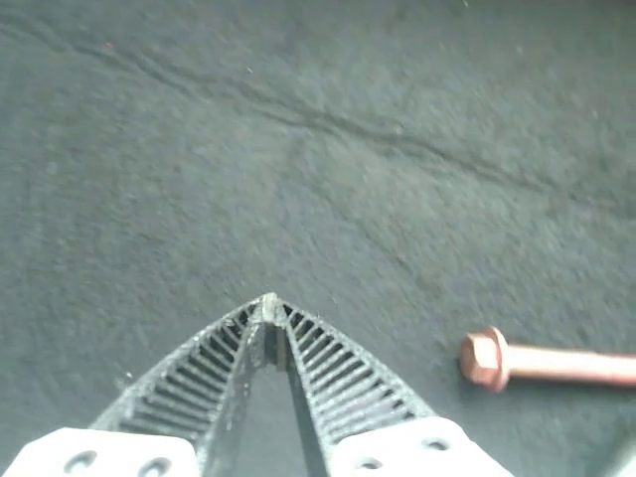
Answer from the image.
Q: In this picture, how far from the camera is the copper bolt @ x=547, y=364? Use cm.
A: 16.0
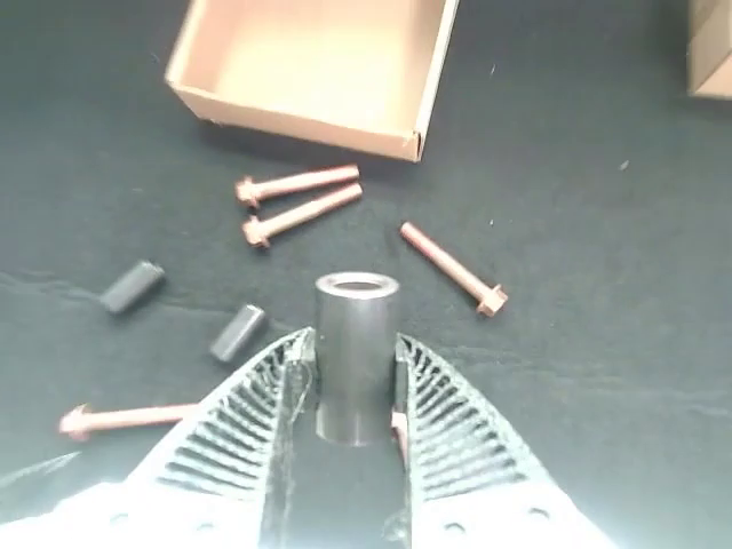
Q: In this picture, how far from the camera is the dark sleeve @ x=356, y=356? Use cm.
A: 12.2
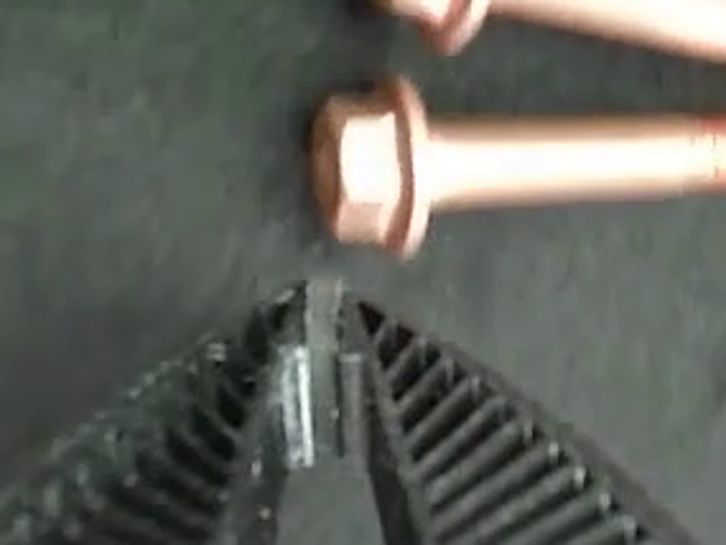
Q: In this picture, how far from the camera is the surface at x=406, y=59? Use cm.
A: 14.9
